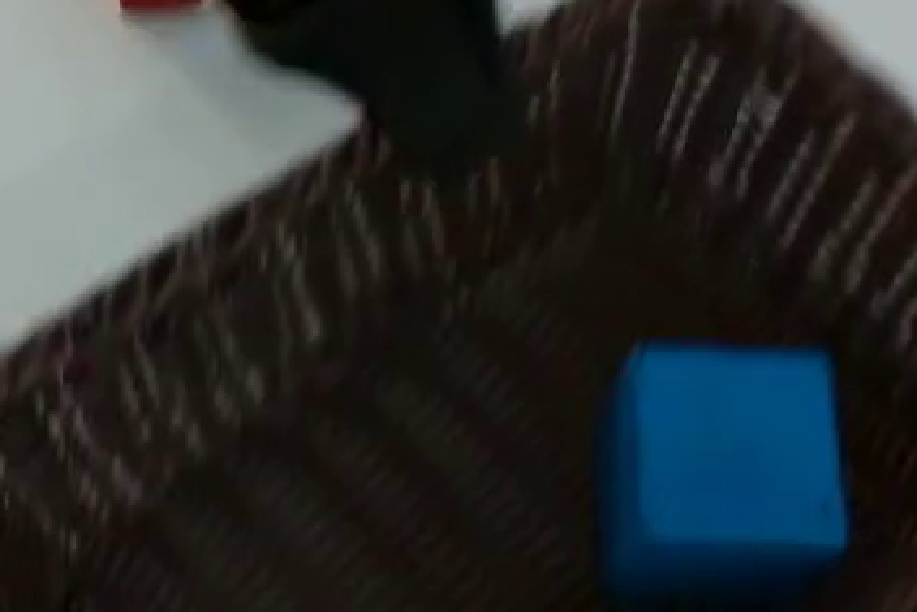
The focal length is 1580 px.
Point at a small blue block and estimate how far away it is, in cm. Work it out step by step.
Pixel: (722, 506)
Edges: (722, 347), (722, 597)
Span in the image = 597 - 347 = 250 px
Real span: about 6.6 cm
Distance = focal length * real span / span in the image = 1580 * 6.6 / 250 = 41.7 cm
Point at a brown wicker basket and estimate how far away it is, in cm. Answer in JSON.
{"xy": [295, 454], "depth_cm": 45.8}
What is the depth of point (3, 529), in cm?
41.5
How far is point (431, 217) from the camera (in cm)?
46.1
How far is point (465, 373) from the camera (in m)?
0.47
